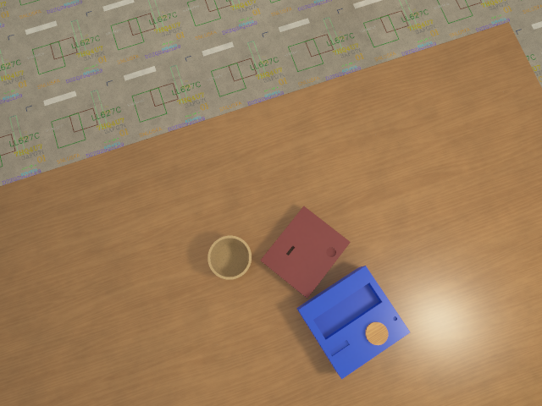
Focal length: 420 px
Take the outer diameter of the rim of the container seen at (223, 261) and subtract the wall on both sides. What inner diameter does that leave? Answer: About 7.8 cm.
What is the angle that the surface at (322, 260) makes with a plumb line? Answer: About 89 degrees.
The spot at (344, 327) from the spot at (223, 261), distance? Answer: About 27.8 cm.
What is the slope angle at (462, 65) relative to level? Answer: About 0 degrees.
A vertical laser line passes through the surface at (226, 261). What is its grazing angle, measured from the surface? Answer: About 90 degrees.
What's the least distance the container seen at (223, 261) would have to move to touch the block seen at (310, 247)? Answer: About 1.8 cm.
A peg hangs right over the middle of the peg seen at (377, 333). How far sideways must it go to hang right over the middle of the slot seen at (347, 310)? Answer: About 6.7 cm.
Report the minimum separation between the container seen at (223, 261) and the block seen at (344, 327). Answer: About 12.5 cm.
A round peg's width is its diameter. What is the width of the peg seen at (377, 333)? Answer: About 4.3 cm.
